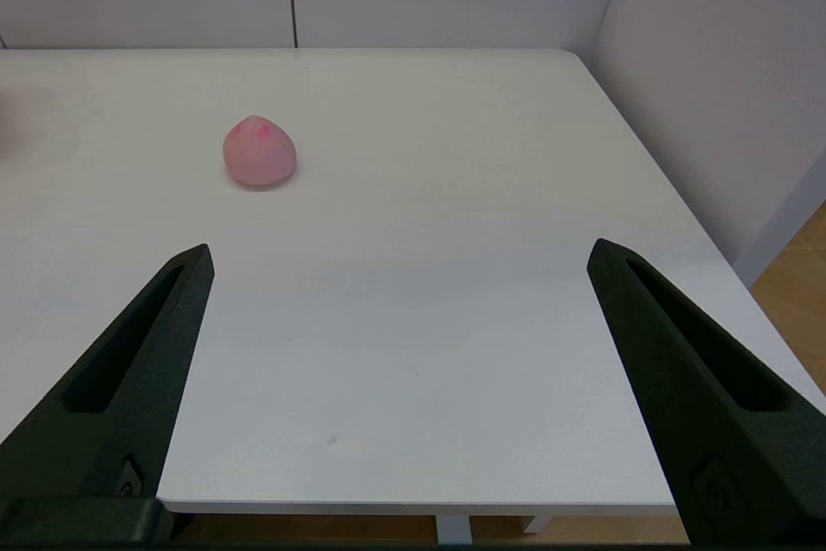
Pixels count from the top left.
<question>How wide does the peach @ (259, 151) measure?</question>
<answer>6.2 centimeters</answer>
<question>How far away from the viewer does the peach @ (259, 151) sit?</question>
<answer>41.7 centimeters</answer>
